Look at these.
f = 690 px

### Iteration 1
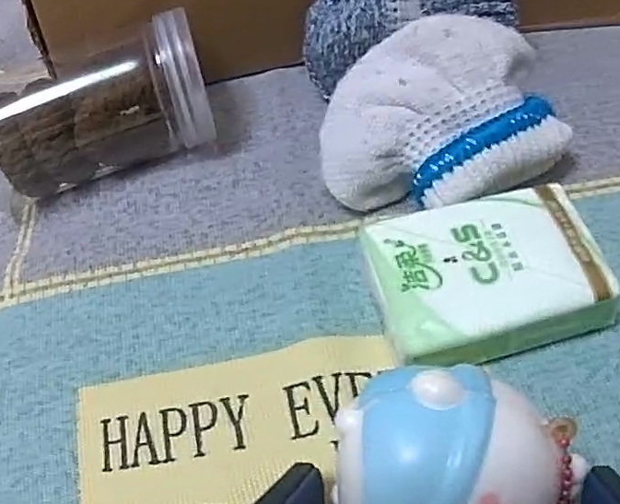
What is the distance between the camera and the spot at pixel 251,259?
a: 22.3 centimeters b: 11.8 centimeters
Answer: a

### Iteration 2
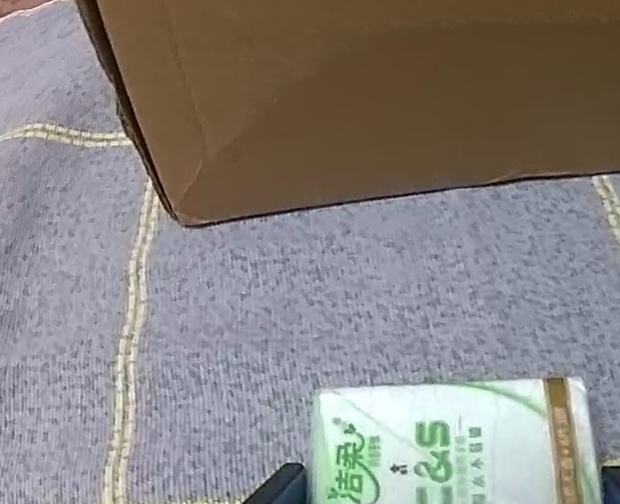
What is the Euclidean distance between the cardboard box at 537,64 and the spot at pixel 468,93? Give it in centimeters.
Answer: 2.1 centimeters
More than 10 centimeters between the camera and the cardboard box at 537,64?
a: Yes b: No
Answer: a
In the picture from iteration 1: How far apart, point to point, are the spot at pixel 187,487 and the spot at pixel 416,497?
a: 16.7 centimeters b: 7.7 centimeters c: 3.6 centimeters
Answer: b
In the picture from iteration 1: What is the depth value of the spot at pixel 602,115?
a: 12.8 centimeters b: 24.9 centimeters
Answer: b
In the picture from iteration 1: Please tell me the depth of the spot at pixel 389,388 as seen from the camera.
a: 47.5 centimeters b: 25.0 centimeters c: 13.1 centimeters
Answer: c
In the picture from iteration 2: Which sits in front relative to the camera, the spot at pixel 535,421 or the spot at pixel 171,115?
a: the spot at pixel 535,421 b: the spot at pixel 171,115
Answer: a
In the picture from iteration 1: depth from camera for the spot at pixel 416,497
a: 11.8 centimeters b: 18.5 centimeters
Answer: a
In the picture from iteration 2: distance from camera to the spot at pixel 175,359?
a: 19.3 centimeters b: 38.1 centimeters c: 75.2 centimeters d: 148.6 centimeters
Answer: a
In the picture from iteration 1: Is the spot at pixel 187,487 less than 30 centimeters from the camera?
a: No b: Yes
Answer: b
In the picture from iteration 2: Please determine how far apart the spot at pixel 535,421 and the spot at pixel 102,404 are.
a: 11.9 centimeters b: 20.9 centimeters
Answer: a
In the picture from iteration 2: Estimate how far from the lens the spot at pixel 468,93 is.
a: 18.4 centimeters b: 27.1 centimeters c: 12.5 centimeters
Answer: a
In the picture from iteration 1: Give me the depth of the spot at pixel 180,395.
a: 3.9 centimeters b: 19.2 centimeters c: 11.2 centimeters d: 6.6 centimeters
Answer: b
